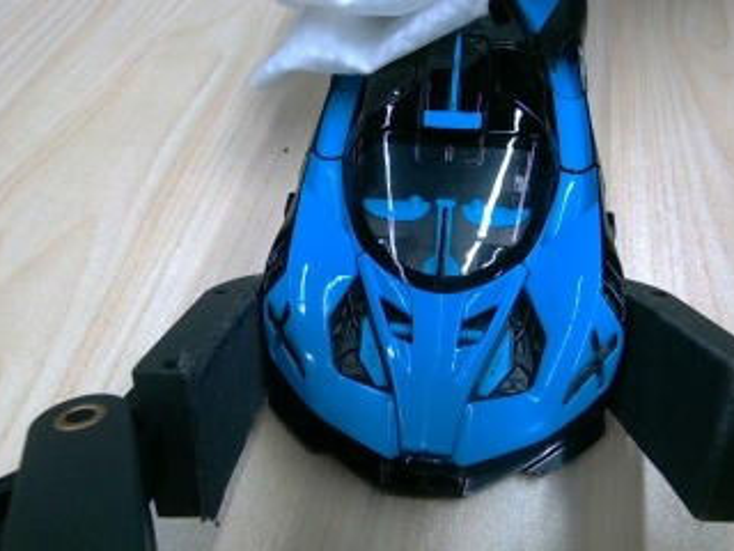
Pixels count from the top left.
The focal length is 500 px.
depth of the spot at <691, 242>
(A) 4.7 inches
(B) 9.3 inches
A
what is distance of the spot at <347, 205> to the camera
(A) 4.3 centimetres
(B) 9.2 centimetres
B
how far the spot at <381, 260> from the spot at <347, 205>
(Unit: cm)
1.3 centimetres.
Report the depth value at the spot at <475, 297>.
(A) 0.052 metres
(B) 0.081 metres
B
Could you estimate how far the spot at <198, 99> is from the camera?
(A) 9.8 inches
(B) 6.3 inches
B
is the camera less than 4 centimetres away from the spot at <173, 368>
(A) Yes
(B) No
B
